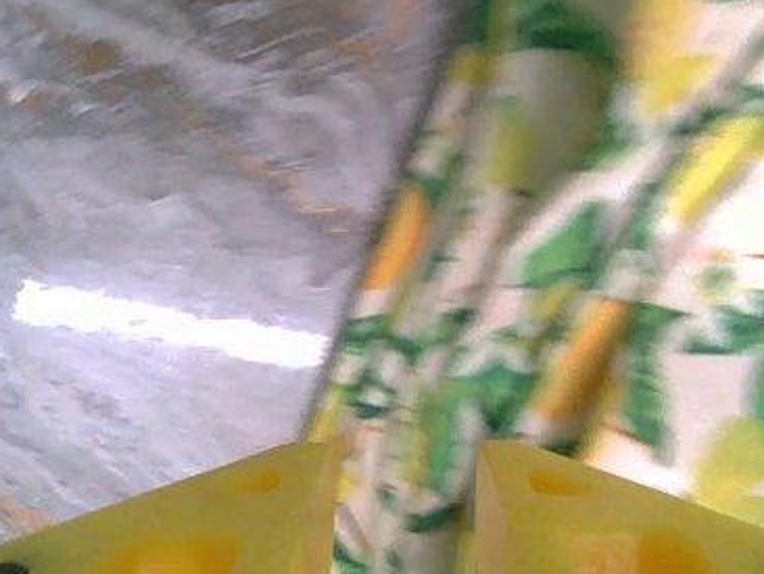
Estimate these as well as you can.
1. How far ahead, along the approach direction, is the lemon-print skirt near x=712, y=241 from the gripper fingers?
approx. 49 mm
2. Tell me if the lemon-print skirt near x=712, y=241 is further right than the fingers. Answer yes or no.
yes
